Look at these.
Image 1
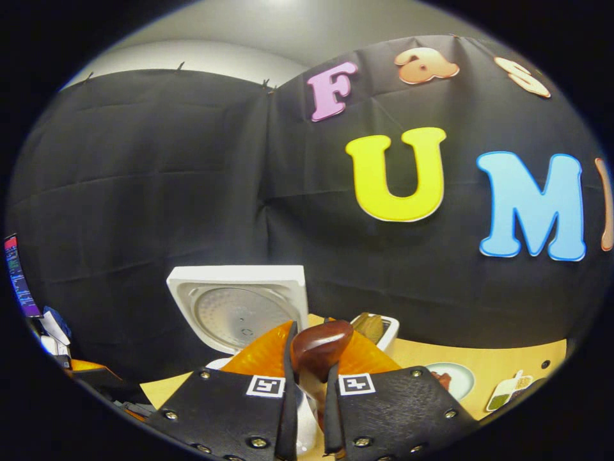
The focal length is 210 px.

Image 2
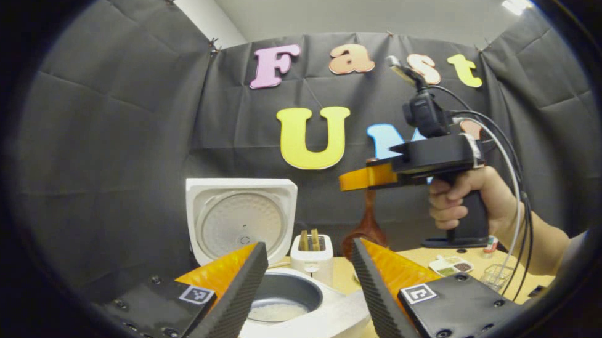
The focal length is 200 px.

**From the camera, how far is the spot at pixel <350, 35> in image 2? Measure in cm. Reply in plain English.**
The distance from the camera to the spot at pixel <350, 35> in image 2 is 91.4 centimetres.

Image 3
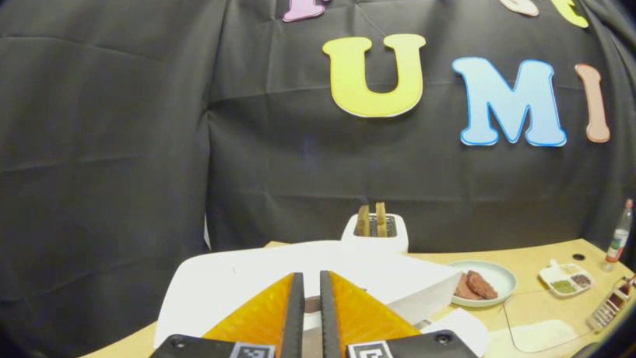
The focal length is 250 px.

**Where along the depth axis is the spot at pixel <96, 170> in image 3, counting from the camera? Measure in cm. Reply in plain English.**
Along the camera's viewing axis, the spot at pixel <96, 170> in image 3 is 52.6 centimetres out.

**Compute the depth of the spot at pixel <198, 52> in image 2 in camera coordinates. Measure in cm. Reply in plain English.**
Judging by eye, the spot at pixel <198, 52> in image 2 is 89.7 centimetres from the camera.

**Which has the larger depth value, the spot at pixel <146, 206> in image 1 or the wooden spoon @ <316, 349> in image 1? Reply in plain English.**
Of the spot at pixel <146, 206> in image 1 and the wooden spoon @ <316, 349> in image 1, the more remote from the camera is the spot at pixel <146, 206> in image 1.

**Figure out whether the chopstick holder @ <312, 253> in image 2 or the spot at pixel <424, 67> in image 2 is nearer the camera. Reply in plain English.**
Of the chopstick holder @ <312, 253> in image 2 and the spot at pixel <424, 67> in image 2, the one nearer the lens is the chopstick holder @ <312, 253> in image 2.

